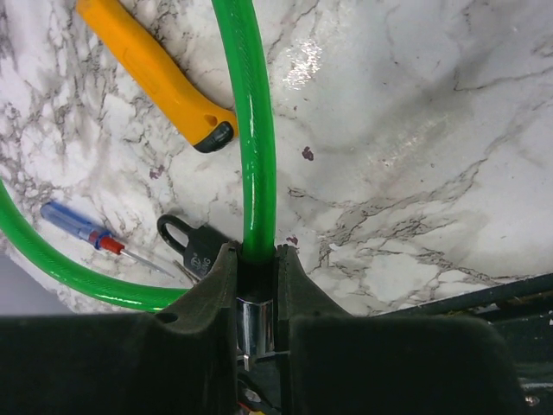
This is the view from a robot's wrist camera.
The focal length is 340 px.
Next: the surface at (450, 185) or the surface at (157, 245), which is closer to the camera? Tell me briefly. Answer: The surface at (450, 185), by the look of it.
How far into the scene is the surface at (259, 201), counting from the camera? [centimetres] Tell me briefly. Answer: About 12.3 centimetres from the camera.
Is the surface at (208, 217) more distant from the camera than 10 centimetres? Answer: Yes
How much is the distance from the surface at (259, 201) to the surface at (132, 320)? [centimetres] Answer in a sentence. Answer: I'd say 8.9 centimetres.
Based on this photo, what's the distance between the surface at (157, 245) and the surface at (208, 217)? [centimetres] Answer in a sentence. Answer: It's about 10.1 centimetres.
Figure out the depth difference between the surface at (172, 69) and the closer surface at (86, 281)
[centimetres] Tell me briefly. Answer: By about 4.8 centimetres.
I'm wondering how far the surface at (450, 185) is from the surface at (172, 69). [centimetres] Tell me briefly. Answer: approx 17.8 centimetres
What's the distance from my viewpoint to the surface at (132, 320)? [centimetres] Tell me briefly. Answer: Around 3.5 centimetres.
